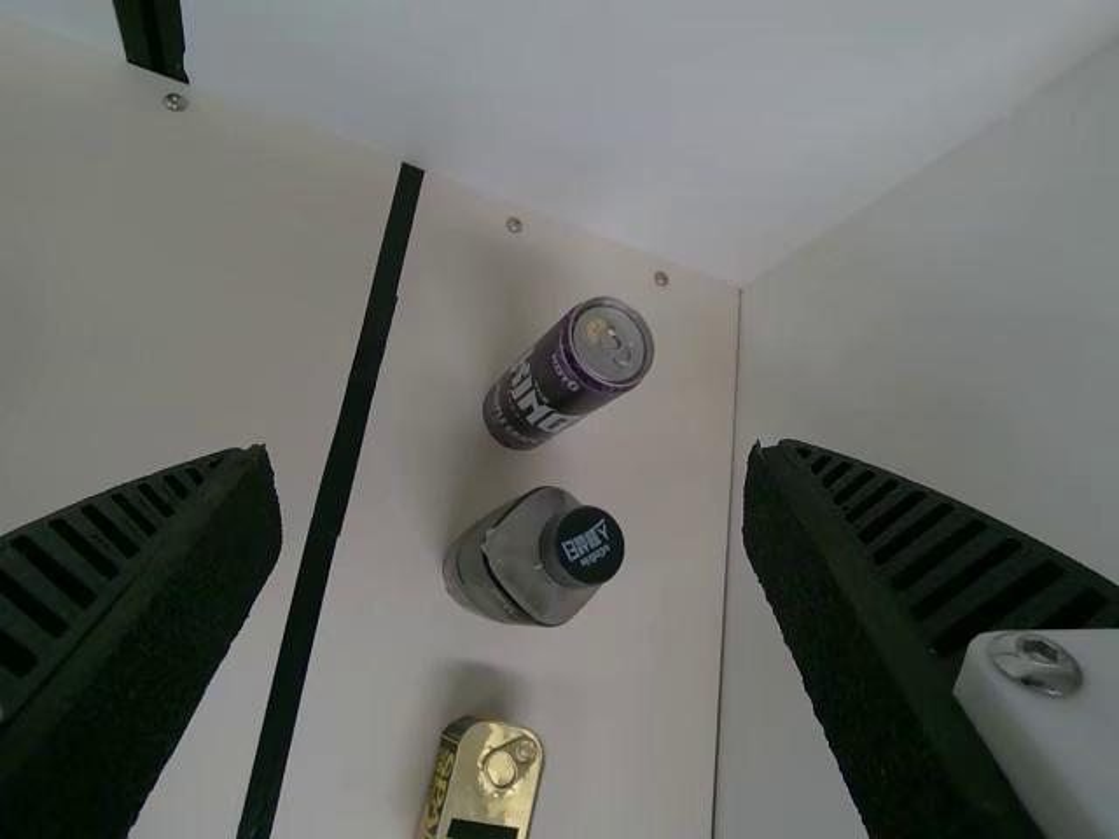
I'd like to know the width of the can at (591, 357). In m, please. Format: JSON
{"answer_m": 0.054}
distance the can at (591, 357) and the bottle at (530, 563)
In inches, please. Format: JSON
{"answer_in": 4.6}
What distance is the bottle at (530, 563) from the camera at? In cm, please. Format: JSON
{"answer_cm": 35.0}
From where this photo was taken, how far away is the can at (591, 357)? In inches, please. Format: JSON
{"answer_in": 15.0}
